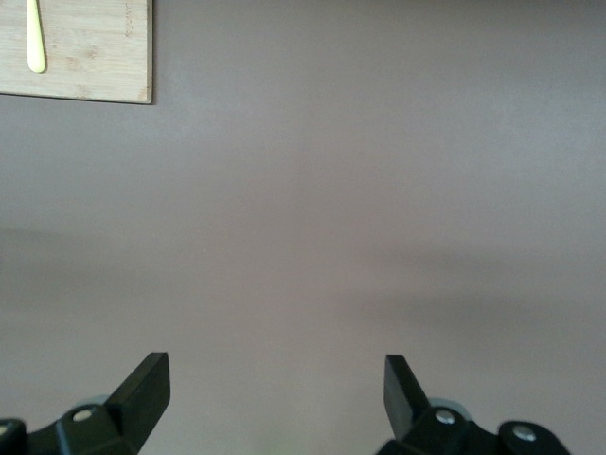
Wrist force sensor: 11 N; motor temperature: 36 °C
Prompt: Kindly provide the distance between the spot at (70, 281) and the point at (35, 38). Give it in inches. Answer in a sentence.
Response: Measured in 3D, the distance from the spot at (70, 281) to the point at (35, 38) is 14.6 in.

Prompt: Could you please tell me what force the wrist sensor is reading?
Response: The wrist force sensor is reading 11 N.

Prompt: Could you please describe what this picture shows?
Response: Two black gripper fingers reach in from the bottom over a mostly bare grey surface, with part of a wooden board and a gold-coloured handle lying on it at the top left.

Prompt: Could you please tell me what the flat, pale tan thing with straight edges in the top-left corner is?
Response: It looks like a wooden board, only partly in view.

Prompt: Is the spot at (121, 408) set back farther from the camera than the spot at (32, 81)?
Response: No

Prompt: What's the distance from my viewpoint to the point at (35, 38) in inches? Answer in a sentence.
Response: The range from the camera to the point at (35, 38) is 20.6 in.

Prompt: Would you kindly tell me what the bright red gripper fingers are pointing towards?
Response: The gripper fingers are actually black, not red, and they point towards a mostly empty surface.

